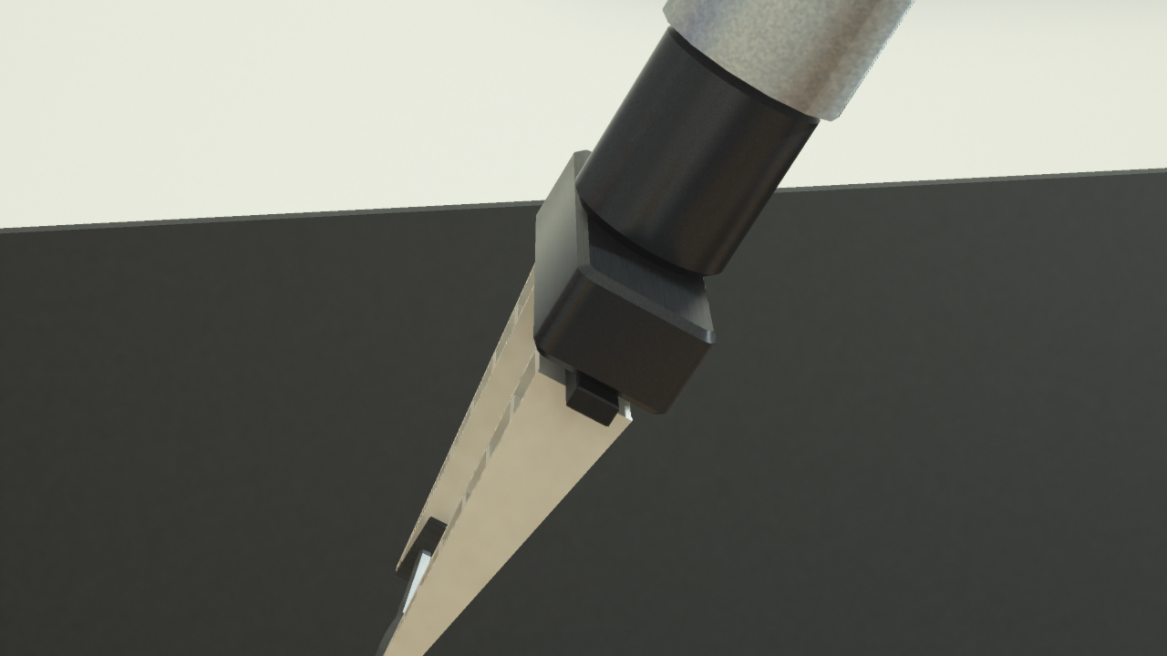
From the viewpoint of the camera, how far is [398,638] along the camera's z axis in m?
0.51

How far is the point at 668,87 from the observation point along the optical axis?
46.0 cm

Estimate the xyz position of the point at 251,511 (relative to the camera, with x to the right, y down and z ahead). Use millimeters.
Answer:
(-165, 91, 941)

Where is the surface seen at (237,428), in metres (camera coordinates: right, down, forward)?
(-0.170, 0.049, 0.931)

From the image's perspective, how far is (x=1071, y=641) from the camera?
1076 mm

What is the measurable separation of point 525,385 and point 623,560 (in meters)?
0.53

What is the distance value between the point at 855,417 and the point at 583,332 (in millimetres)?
590

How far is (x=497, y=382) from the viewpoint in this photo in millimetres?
530

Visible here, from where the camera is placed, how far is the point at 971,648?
3.479 ft

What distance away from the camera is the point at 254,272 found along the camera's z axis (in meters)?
0.92

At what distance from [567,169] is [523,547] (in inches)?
19.11

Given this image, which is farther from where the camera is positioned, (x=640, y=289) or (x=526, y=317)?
(x=526, y=317)

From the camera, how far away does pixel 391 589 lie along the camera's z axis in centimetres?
96.7

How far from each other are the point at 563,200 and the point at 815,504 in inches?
21.52

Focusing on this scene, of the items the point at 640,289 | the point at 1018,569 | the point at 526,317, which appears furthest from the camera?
the point at 1018,569

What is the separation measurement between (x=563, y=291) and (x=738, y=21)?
0.248 ft

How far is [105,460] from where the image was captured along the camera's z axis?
918 millimetres

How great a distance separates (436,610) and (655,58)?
0.15m

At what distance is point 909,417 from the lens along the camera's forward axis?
40.35 inches

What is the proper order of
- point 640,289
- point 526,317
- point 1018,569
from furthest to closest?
point 1018,569 → point 526,317 → point 640,289

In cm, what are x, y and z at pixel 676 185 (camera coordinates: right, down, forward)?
(2.3, -3.5, 46.2)

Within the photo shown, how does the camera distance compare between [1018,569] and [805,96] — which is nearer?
[805,96]
